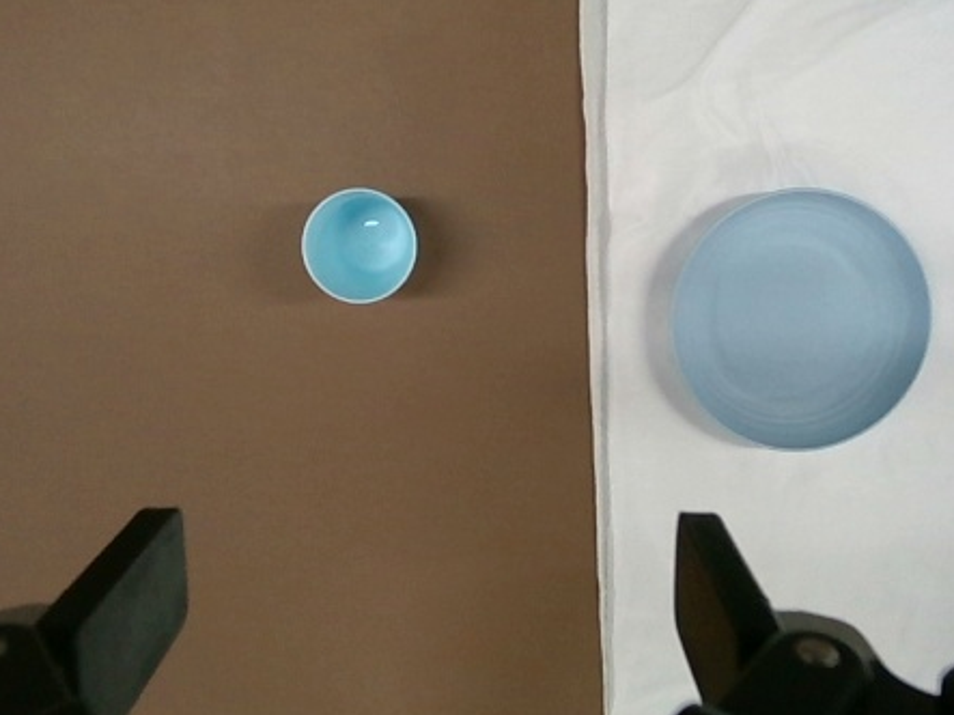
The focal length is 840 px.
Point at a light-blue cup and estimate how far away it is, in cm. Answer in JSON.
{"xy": [358, 231], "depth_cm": 62.2}
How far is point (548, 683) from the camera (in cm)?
66.3
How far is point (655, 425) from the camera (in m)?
0.647
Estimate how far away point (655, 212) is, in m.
0.634
